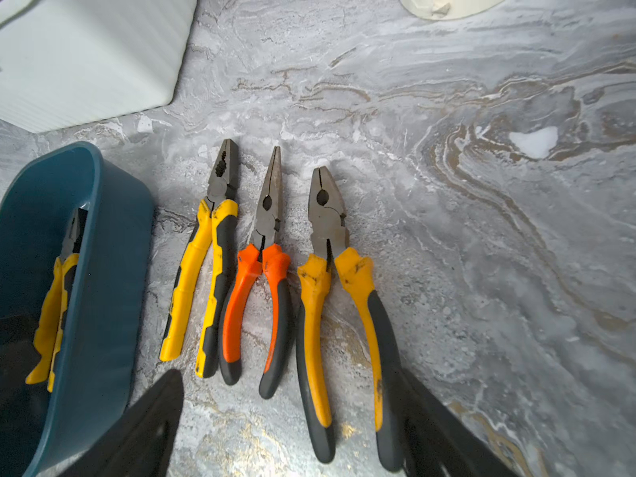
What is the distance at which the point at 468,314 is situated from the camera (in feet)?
0.509

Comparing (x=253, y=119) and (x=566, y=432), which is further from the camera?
(x=253, y=119)

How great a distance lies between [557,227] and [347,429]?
15.2 cm

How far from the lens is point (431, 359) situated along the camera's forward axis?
155mm

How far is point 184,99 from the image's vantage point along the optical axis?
278 mm

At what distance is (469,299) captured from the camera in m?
0.157

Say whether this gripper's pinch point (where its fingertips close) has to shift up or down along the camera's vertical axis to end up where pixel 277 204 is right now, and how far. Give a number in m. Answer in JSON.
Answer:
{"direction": "up", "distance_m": 0.072}

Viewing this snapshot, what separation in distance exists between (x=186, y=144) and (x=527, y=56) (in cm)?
27.7

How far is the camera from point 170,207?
0.247 meters

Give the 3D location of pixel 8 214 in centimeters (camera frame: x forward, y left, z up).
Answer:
(23.9, 31.8, 2.3)

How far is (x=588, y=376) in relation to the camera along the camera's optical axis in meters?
0.137

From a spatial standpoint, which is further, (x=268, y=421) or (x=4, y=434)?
(x=4, y=434)

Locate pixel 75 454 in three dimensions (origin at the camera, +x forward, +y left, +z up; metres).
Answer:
(0.174, 0.173, -0.143)

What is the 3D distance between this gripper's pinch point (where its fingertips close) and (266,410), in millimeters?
102

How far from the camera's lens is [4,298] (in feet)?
0.774

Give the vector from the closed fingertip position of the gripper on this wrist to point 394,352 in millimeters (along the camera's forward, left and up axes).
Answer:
(53, -50, -7)

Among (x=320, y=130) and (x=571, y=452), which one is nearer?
(x=571, y=452)

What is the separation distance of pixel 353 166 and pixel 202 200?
4.90 inches

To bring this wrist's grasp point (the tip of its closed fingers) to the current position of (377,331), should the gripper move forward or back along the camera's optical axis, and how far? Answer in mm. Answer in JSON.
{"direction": "forward", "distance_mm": 54}

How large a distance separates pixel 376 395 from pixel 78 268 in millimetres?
210

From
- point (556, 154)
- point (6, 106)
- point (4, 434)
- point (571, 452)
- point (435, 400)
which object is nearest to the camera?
point (435, 400)

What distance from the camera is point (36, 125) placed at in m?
0.339

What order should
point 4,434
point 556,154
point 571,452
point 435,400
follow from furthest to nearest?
point 4,434
point 556,154
point 571,452
point 435,400

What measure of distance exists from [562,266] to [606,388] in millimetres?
51

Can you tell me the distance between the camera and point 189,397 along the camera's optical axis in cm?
19.5

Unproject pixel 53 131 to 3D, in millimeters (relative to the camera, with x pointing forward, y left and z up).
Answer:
(366, 409, 154)

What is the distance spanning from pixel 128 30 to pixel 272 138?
0.167 m
